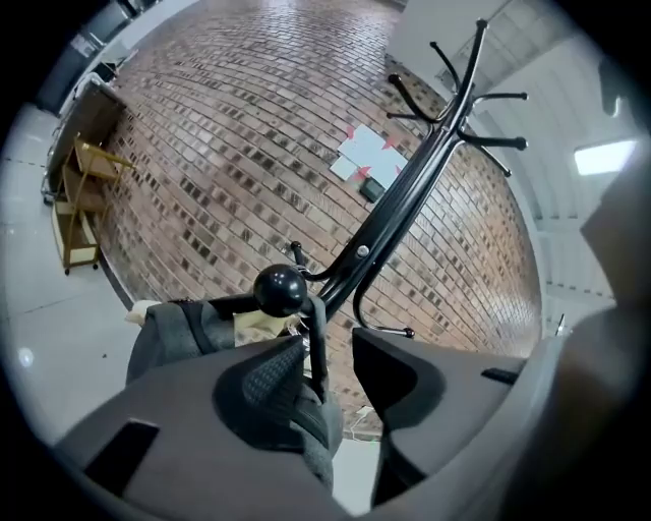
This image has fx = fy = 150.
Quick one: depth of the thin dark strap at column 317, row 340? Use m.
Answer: 0.106
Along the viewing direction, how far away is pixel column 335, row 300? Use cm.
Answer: 17.4
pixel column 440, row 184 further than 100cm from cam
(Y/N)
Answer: N.
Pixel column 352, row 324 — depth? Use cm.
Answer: 68.6
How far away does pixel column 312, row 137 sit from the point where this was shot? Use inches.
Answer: 22.6
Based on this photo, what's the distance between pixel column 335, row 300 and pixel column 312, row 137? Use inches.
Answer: 28.3
